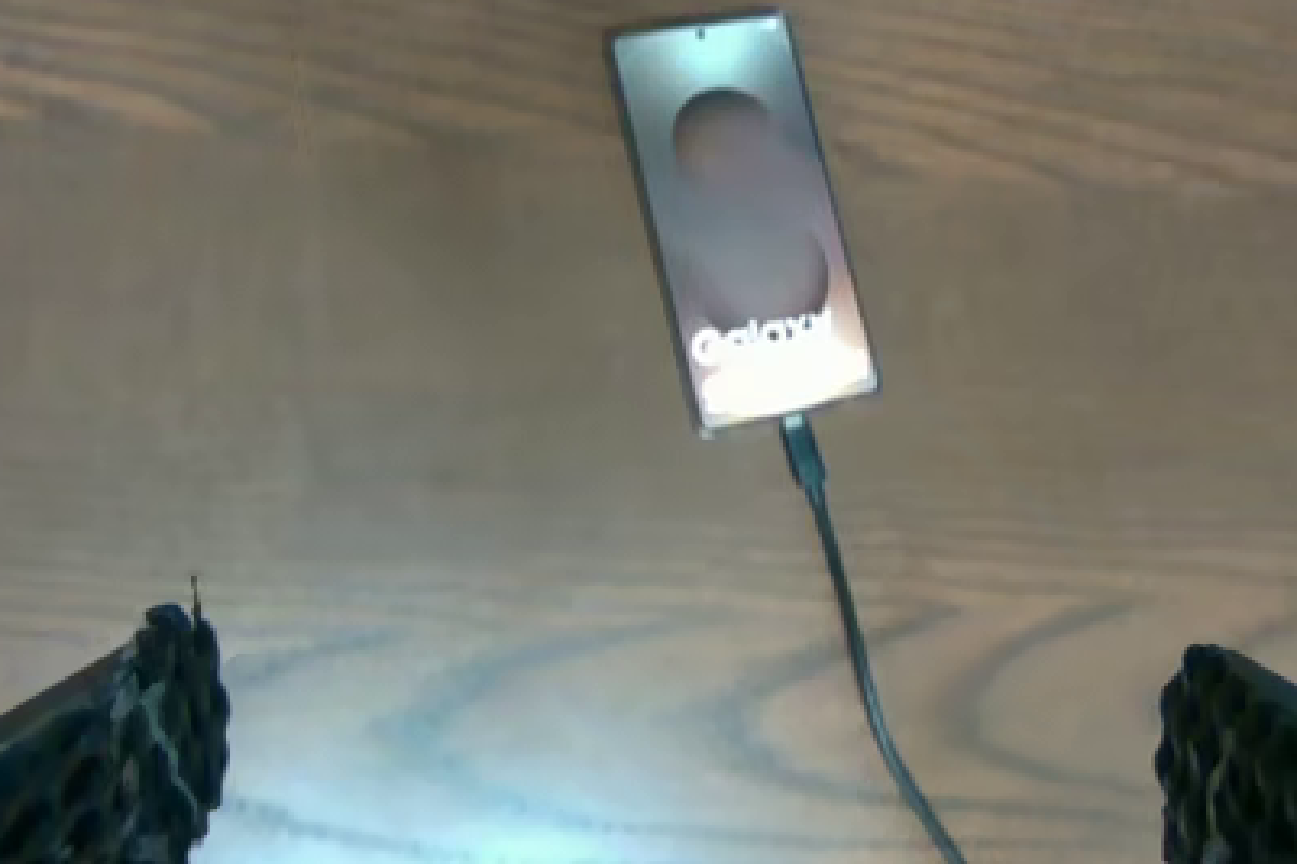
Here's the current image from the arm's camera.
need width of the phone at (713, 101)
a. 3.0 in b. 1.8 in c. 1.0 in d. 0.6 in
a
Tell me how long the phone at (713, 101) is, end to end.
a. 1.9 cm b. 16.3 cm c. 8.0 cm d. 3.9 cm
b
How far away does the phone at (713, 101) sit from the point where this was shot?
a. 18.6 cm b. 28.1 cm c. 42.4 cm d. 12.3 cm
c
